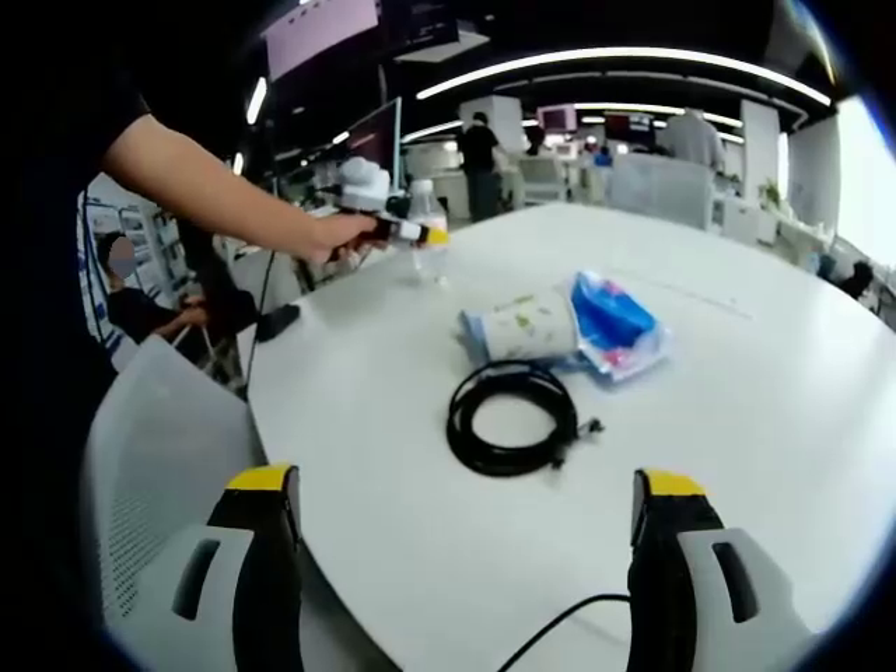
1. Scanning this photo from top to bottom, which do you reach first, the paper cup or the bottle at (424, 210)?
the bottle
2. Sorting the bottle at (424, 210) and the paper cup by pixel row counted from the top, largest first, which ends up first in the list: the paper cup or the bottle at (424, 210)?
the paper cup
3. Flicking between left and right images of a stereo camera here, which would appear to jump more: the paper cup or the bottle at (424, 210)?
the paper cup
